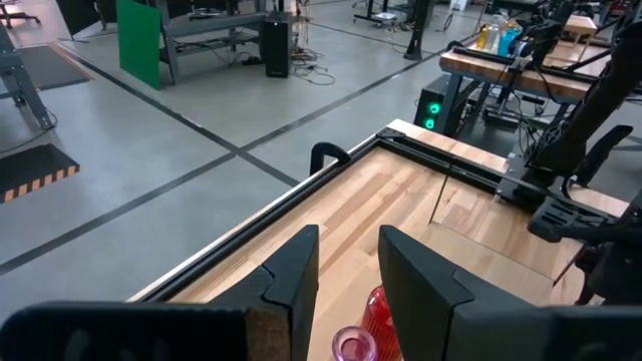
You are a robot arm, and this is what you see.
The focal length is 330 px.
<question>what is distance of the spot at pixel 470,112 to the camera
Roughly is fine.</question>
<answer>269 cm.</answer>
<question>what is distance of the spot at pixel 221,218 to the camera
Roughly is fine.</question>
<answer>184 cm.</answer>
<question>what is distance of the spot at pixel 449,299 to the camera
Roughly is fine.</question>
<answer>6 cm.</answer>
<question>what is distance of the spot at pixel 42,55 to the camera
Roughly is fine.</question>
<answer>381 cm.</answer>
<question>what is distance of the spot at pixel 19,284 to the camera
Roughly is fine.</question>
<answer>143 cm.</answer>
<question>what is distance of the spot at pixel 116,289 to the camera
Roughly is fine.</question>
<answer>143 cm.</answer>
